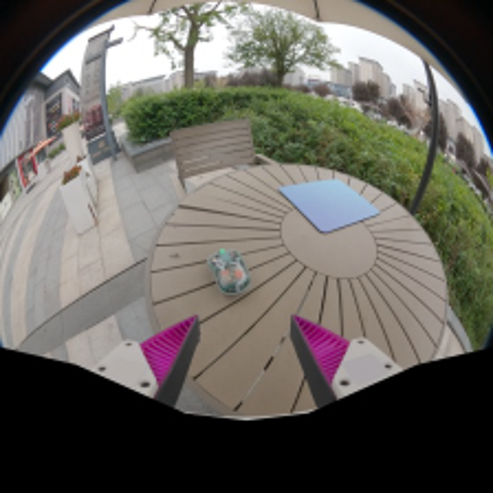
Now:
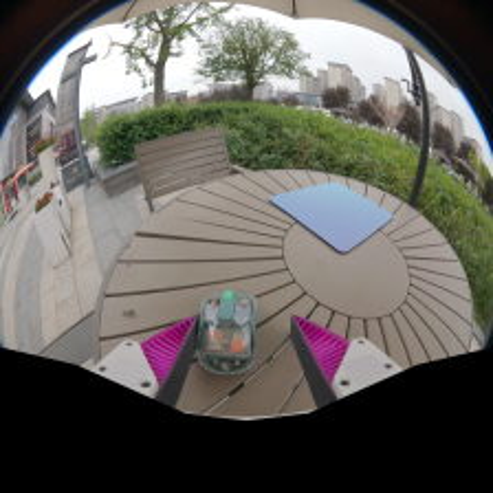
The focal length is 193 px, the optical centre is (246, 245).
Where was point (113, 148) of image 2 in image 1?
[142, 126]
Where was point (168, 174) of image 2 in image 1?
[199, 158]
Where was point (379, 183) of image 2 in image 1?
[391, 183]
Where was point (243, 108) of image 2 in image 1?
[271, 95]
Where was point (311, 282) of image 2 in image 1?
[294, 247]
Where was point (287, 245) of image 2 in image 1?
[284, 222]
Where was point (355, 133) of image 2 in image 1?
[378, 131]
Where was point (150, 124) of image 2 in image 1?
[180, 105]
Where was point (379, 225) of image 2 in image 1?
[363, 217]
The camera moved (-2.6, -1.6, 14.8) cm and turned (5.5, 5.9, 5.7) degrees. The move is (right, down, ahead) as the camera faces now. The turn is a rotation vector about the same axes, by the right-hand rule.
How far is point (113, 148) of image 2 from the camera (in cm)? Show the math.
In image 1: (142, 126)
Lens distortion: too large to triangulate
Estimated depth ≈ 215.9 cm
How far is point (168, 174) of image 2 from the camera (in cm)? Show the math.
In image 1: (199, 158)
Lens distortion: too large to triangulate
Estimated depth ≈ 84.2 cm
